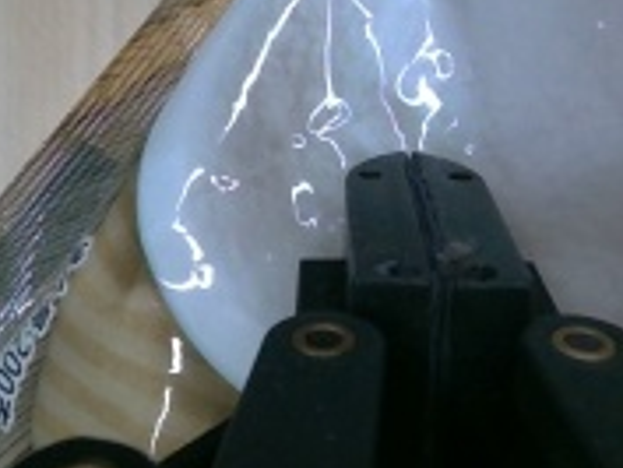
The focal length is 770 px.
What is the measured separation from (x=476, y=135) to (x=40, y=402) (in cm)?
8.2

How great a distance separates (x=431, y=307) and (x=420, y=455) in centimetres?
1.6

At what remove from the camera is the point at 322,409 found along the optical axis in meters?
0.06

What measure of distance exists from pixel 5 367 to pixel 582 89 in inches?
4.02

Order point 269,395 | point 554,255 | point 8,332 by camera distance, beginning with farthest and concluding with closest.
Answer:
point 8,332, point 554,255, point 269,395

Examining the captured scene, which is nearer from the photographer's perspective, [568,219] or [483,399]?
[483,399]

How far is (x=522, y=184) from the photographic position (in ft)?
0.34

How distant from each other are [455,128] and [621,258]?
0.03m

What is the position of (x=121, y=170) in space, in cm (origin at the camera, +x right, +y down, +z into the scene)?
(-3.2, -1.1, 13.1)

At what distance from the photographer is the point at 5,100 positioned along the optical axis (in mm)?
147

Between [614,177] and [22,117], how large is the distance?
107 millimetres

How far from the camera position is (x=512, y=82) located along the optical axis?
0.11m

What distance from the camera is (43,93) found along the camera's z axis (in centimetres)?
14.7

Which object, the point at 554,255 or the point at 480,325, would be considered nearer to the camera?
the point at 480,325

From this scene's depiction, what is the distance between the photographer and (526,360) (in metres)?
0.07

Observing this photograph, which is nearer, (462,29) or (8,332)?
(462,29)

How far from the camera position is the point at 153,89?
0.422 ft

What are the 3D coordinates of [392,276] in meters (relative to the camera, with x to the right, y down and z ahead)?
(0.009, 0.004, 0.080)

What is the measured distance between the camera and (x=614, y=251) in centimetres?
10.0

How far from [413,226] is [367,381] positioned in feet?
0.09

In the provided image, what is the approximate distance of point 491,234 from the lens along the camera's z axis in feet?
0.28

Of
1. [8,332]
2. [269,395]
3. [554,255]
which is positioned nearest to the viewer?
[269,395]

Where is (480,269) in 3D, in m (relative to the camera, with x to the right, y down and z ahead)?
(0.018, 0.004, 0.081)
